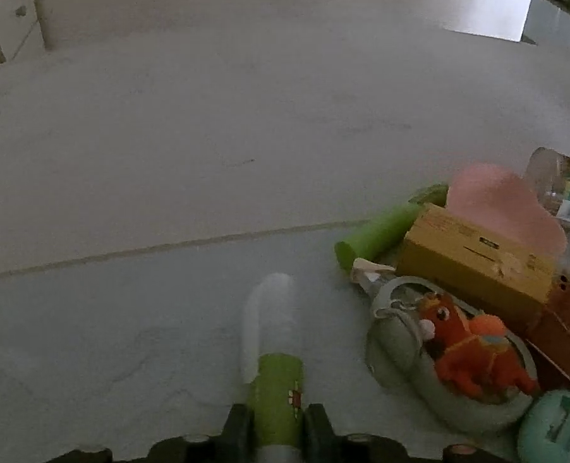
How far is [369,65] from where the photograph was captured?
43.0cm

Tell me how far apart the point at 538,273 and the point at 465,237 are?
41 mm

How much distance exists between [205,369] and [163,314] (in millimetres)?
37

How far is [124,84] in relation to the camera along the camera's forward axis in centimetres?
38.8

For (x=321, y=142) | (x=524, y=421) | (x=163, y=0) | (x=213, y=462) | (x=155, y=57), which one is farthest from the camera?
(x=163, y=0)

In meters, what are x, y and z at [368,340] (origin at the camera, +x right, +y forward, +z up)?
(0.039, 0.215, -0.050)

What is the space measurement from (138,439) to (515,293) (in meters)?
0.179

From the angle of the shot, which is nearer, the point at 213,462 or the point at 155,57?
the point at 213,462

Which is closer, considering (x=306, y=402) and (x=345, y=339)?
(x=306, y=402)

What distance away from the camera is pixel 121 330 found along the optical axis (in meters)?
0.214

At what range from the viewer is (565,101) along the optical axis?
43.2 cm

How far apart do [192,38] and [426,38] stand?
0.258m

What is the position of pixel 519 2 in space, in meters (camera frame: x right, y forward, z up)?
(0.670, 1.145, 0.690)

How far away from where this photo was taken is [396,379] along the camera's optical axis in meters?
0.201

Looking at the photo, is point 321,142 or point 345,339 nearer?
point 345,339

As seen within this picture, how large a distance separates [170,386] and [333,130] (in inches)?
8.71

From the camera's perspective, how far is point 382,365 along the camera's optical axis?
20.6 centimetres

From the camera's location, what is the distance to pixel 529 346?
0.649 ft

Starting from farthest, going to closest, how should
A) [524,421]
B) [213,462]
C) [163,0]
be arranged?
1. [163,0]
2. [524,421]
3. [213,462]

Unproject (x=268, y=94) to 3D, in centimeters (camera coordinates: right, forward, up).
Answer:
(-1.3, 37.6, 11.2)

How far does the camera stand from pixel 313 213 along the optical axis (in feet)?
0.906

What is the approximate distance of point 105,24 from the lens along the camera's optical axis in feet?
3.252

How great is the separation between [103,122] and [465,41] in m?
0.418
